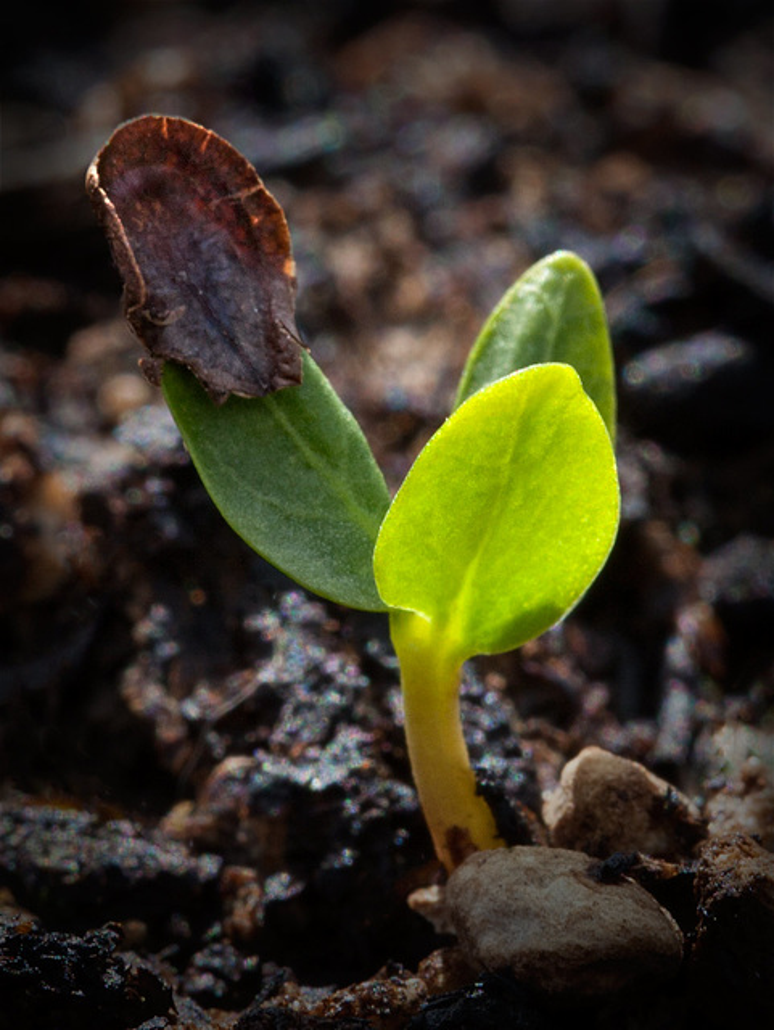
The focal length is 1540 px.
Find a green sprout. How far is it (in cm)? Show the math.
Pixel: (448, 512)
Endpoints: (438, 855), (549, 256)
Size in the image = √((549 - 438)² + (855 - 256)²) = 609 px
Real size ≈ 3.7 cm
Distance = focal length × real size / size in the image = 1540 × 3.7 / 609 = 9.4 cm
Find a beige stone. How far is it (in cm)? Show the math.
Pixel: (560, 922)
Endpoints: (446, 889), (679, 958)
Size in the image = √((679 - 446)² + (958 - 889)²) = 243 px
Real size ≈ 1.4 cm
Distance = focal length × real size / size in the image = 1540 × 1.4 / 243 = 8.9 cm
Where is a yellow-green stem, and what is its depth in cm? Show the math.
Pixel: (438, 741)
Endpoints: (409, 612), (464, 856)
Size in the image = √((464 - 409)² + (856 - 612)²) = 250 px
Real size ≈ 1.6 cm
Distance = focal length × real size / size in the image = 1540 × 1.6 / 250 = 9.9 cm
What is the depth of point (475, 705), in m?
0.109
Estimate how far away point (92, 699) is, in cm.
11.9
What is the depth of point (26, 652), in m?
0.122
